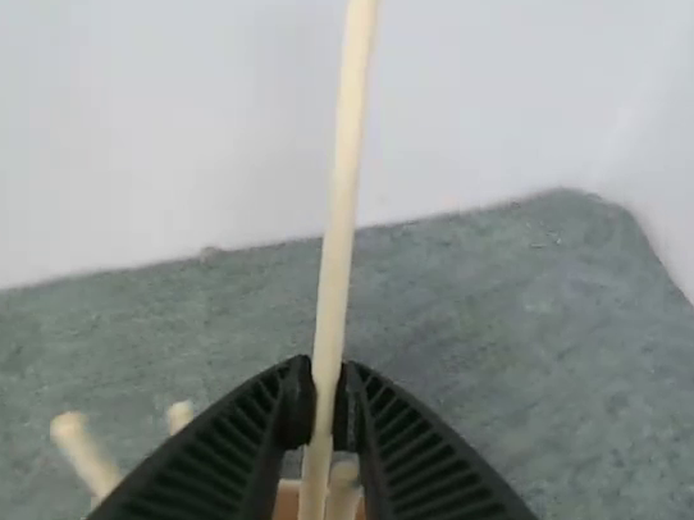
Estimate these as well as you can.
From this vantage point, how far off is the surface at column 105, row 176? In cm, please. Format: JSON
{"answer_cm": 33.5}

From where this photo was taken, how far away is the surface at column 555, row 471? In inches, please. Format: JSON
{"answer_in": 12.2}

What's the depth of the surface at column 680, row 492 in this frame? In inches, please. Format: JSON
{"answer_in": 12.0}

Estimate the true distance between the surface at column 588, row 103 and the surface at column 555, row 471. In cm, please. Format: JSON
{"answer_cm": 25.6}

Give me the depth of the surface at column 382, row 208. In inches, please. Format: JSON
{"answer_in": 17.0}

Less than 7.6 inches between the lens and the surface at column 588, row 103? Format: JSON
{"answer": false}

